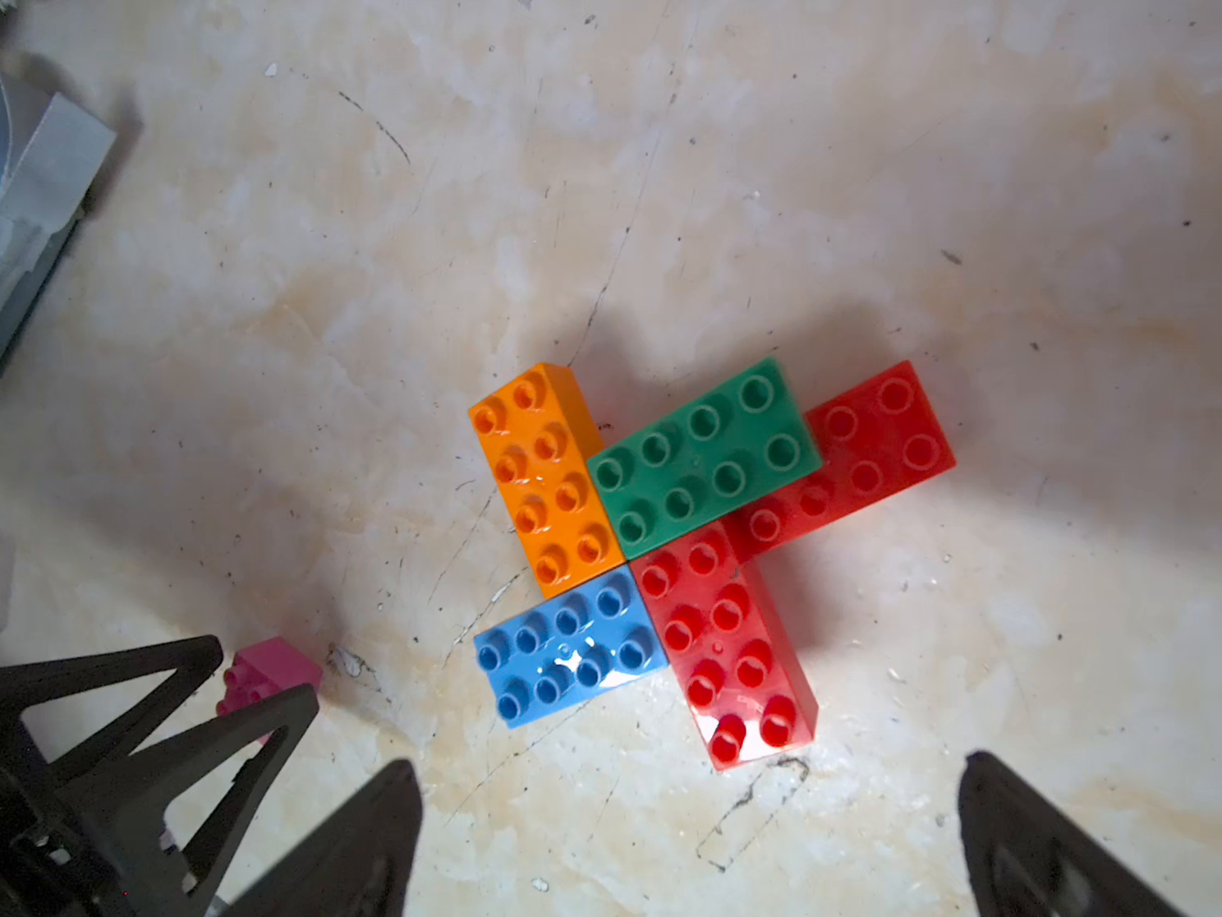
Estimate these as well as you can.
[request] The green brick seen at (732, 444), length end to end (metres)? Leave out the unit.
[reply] 0.062
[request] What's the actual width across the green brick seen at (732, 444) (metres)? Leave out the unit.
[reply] 0.030
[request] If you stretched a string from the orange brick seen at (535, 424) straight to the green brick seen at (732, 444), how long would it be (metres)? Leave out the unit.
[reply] 0.063
